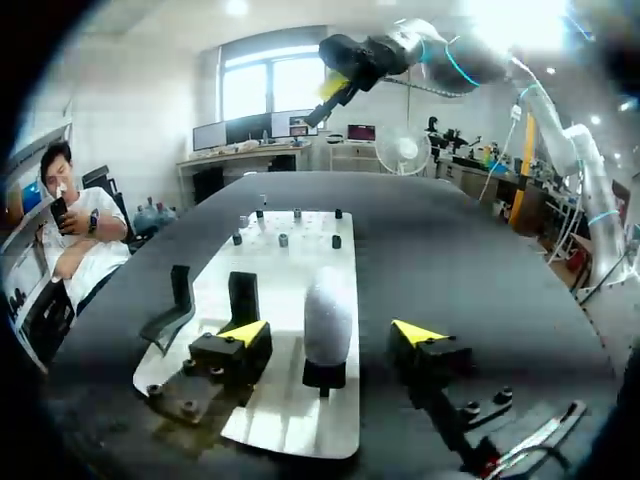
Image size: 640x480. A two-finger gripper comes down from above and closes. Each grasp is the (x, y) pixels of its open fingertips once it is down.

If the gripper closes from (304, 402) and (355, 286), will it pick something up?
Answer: Yes

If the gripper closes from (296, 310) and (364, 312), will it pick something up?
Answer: Yes

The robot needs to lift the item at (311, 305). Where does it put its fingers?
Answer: [[285, 335], [372, 343]]

